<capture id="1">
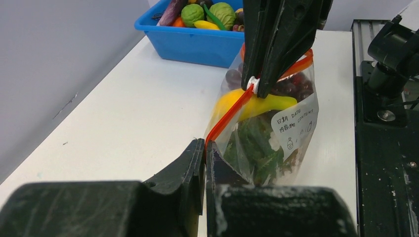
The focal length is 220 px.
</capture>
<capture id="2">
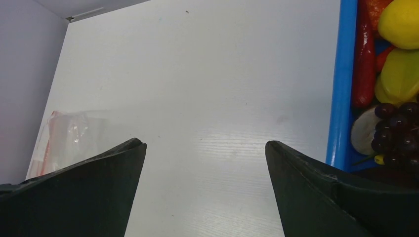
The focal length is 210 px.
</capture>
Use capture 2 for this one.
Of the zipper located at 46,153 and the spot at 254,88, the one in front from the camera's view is the spot at 254,88.
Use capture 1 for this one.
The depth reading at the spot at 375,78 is 437 millimetres.
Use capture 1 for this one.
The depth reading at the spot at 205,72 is 610 millimetres.
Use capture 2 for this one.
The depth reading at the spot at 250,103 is 417 millimetres.
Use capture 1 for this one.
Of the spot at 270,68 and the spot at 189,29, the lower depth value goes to the spot at 270,68.
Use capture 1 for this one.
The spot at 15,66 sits 495 millimetres from the camera.
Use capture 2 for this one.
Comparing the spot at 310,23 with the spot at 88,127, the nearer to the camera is the spot at 310,23.
